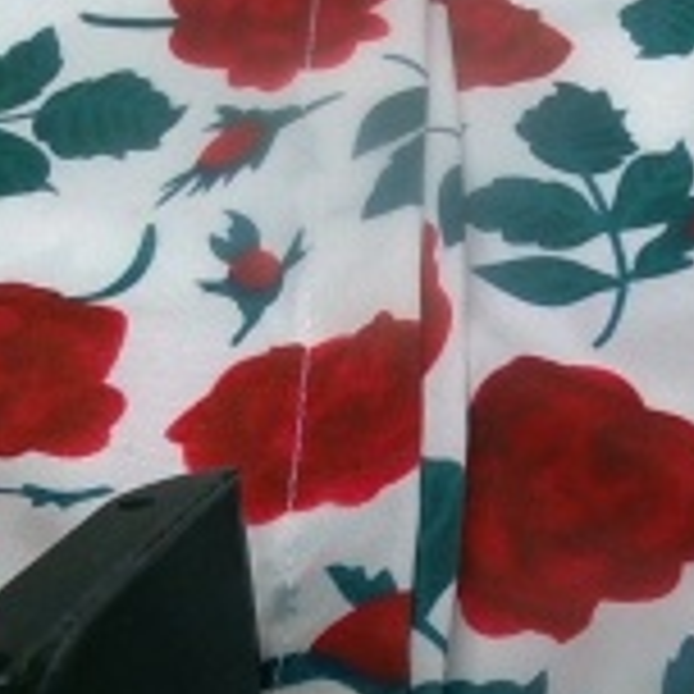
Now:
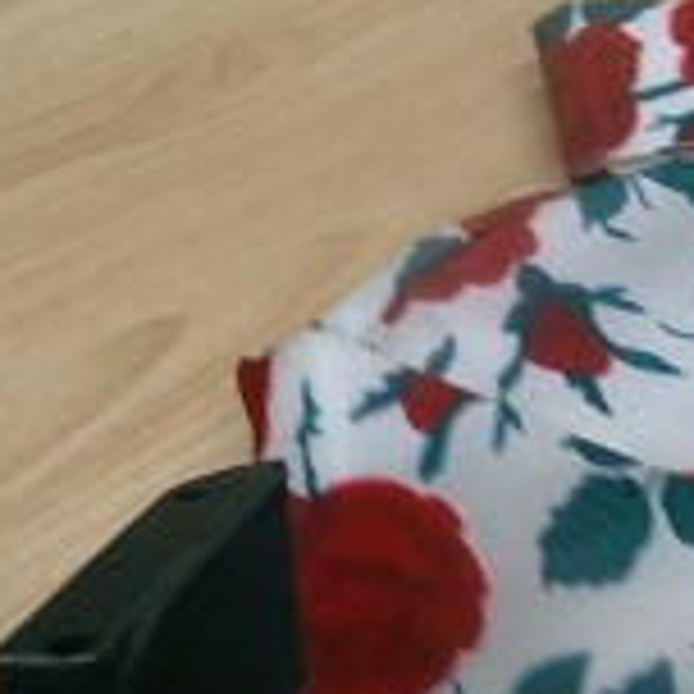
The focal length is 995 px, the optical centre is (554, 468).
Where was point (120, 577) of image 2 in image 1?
on the gripper
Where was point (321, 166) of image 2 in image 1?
out of view
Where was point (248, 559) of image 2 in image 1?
on the gripper
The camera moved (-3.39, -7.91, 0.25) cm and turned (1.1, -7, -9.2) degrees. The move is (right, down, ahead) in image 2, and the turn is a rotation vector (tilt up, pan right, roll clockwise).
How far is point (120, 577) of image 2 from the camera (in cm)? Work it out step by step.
Match in image 1: it moves with the camera, so can't triangulate
Depth by eye ≈ 7.4 cm
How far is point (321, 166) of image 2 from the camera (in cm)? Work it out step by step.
Match in image 1: out of view, so can't triangulate
Depth by eye ≈ 19.3 cm
